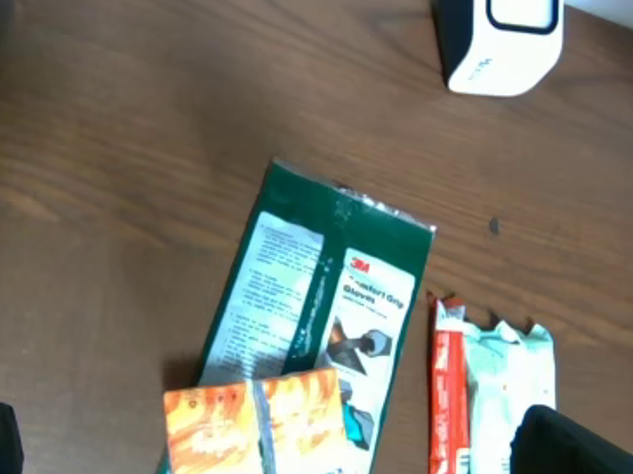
Q: Suppose the red packet near column 450, row 462 was accidentally set down in the green packet near column 314, row 311's spot. To return it, should it go right or left in this view?
1. right
2. left
A: 1
Q: If a laser pointer's dot moved from the green packet near column 314, row 311 to the red packet near column 450, row 462 on a screen displaying this picture, would it travel right or left?
1. left
2. right
A: 2
